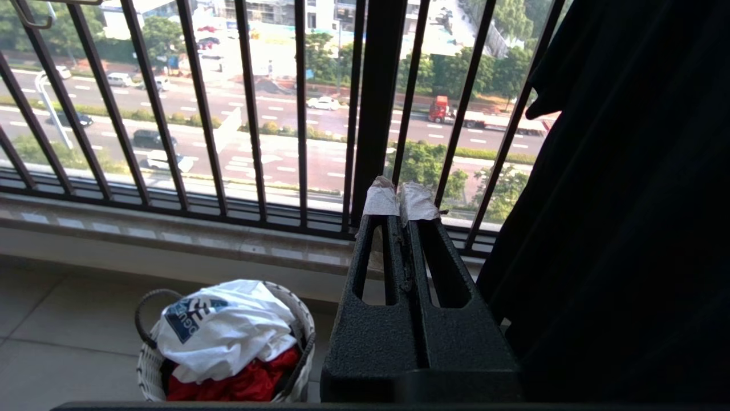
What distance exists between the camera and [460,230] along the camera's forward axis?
1.167 m

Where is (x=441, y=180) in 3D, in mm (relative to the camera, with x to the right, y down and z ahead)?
(199, -65, 1007)

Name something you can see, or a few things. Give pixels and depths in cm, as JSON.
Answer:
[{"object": "garment", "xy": [228, 325], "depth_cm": 77.0}, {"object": "laundry basket", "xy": [150, 365], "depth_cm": 82.3}]

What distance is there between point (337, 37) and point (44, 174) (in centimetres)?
108.4

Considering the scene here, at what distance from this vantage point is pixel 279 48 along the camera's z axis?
33.21 inches

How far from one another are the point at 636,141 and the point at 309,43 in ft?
2.203

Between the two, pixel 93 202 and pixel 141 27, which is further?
pixel 93 202

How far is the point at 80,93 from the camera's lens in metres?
0.979

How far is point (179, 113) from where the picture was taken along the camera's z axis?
98.4cm

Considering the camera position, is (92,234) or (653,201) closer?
(653,201)

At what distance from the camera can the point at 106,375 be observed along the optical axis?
3.580ft

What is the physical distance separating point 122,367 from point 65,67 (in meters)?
0.854

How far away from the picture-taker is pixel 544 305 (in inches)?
21.64

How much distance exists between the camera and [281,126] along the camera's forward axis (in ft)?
3.221

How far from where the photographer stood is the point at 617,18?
0.419 meters

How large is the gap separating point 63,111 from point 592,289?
1.299m

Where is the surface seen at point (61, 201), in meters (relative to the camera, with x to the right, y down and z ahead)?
(-0.991, -0.011, 1.197)

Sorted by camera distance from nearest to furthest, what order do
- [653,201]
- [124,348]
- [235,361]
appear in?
[653,201], [235,361], [124,348]
